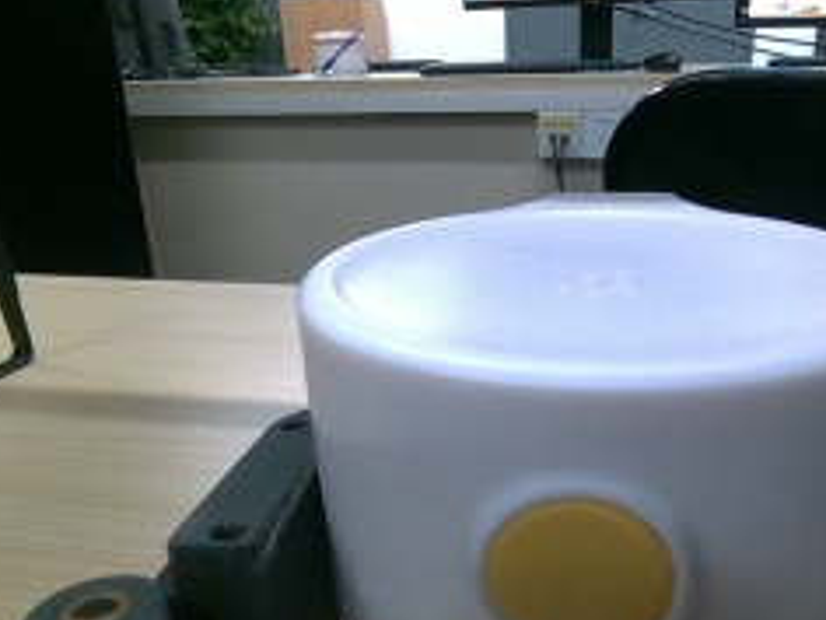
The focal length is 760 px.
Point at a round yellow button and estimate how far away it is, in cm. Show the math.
Pixel: (575, 572)
Edge pixels: (484, 577), (673, 577)
Size in pixels = 673 − 484 = 189 px
Physical size ≈ 1.5 cm
Depth = focal length × physical size / size in pixels = 760 × 1.5 / 189 = 6.0 cm
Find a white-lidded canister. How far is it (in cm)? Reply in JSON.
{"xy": [614, 366], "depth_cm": 5.6}
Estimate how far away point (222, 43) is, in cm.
410.4
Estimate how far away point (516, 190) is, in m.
1.499
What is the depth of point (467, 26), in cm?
423.2
